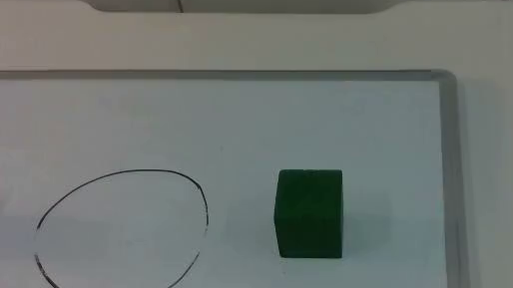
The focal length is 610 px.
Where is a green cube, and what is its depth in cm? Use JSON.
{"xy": [309, 200], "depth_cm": 43.7}
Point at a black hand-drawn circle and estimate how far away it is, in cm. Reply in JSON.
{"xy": [145, 170], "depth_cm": 54.8}
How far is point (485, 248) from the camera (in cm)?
46.7
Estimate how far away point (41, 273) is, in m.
0.48
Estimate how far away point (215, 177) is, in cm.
53.5
